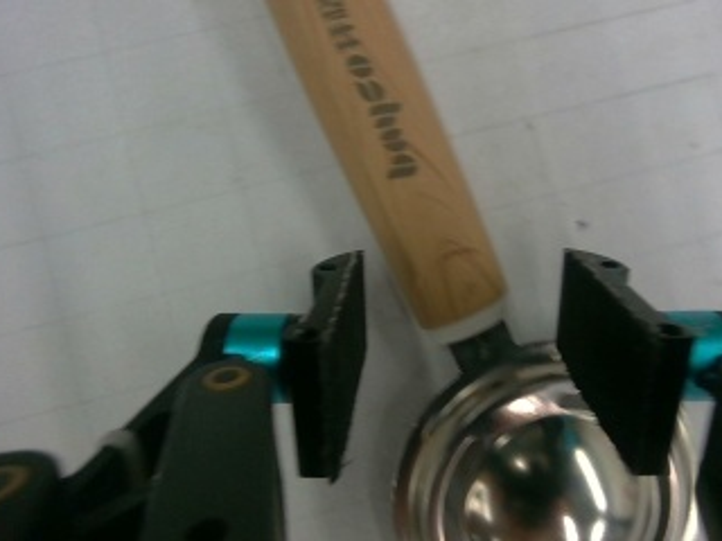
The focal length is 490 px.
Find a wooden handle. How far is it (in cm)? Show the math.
Position in the image: (362, 80)
Endpoints: (347, 170), (441, 128)
Span in pixels = sqrt((441 - 347)^2 + (170 - 128)^2) = 103 px
Physical span ≈ 2.1 cm
Depth = focal length * physical span / span in pixels = 490 * 2.1 / 103 = 10.0 cm
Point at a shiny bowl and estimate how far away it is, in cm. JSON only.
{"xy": [513, 474], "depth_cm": 11.0}
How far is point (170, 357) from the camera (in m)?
0.11
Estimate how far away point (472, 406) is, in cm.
10.7
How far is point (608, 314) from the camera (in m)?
0.08
